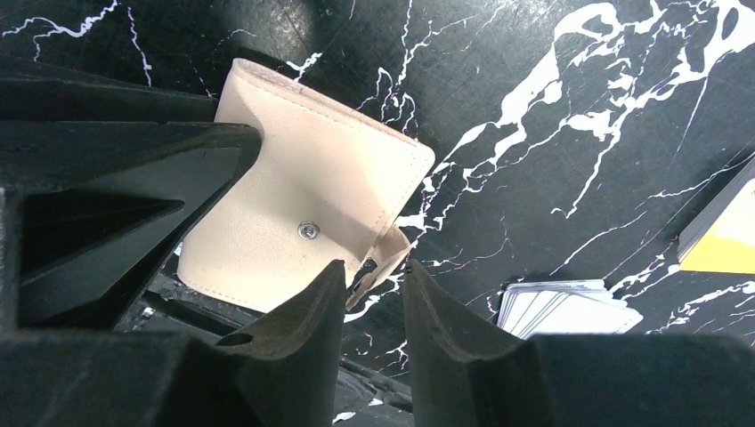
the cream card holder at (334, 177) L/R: left
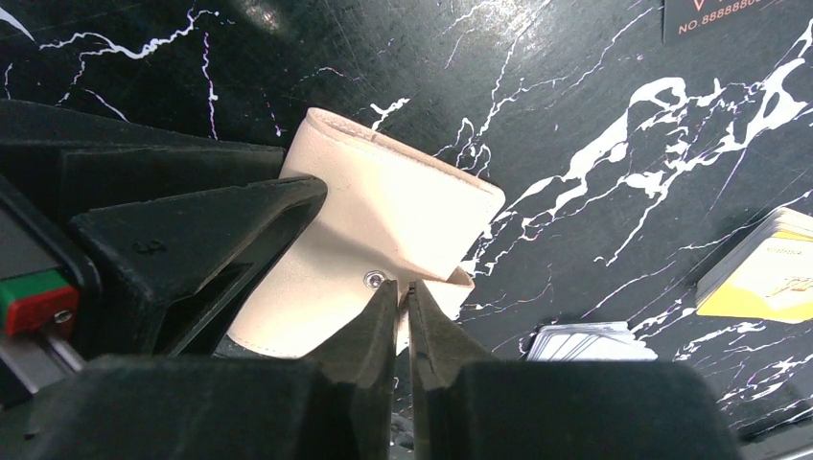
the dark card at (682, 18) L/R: right
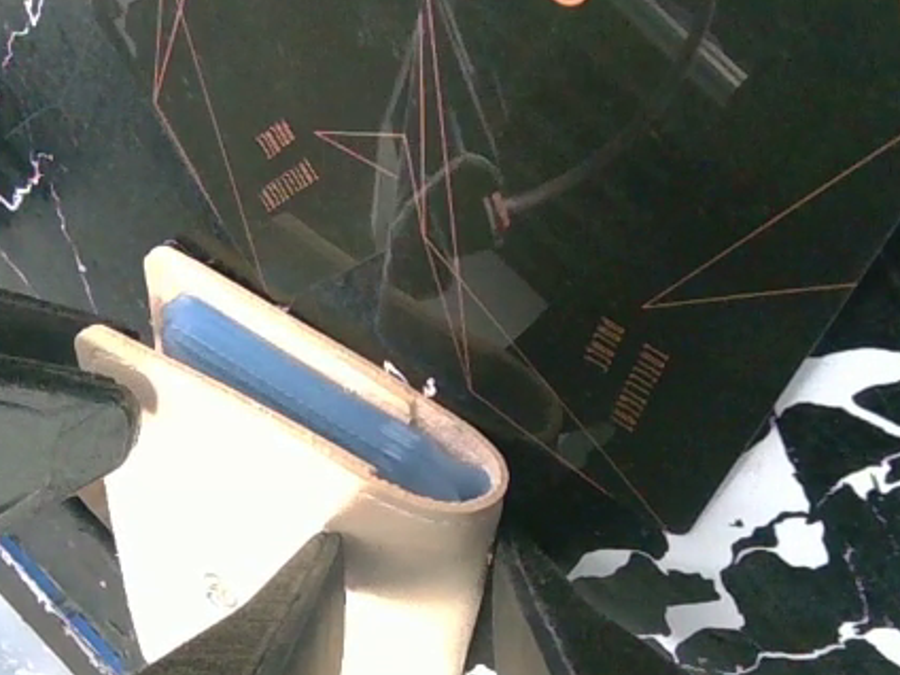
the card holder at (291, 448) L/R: left
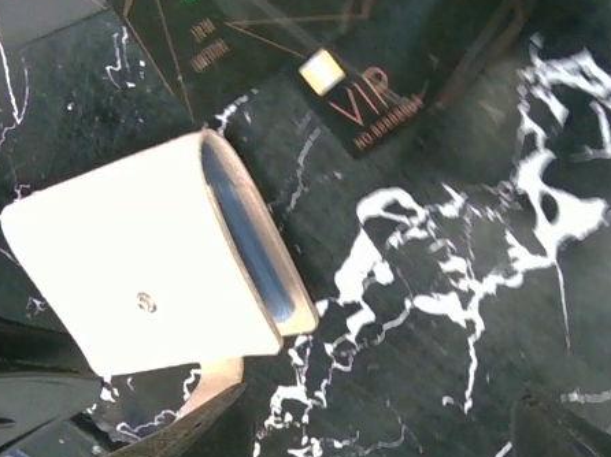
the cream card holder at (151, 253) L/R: left
